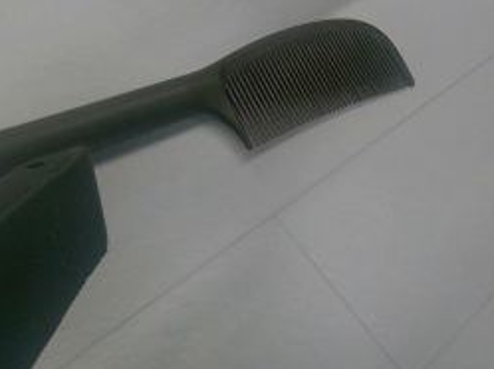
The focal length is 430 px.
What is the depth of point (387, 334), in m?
0.19
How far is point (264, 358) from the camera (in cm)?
17.3
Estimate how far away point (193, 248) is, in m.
0.18
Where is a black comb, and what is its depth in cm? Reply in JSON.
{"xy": [322, 66], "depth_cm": 22.2}
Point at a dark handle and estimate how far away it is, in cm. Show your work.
Position in the image: (127, 116)
Edges: (82, 107), (95, 148)
Size in pixels = √((95 - 82)² + (148 - 107)²) = 43 px
Real size ≈ 1.8 cm
Distance from the camera = focal length × real size / size in pixels = 430 × 1.8 / 43 = 18.0 cm
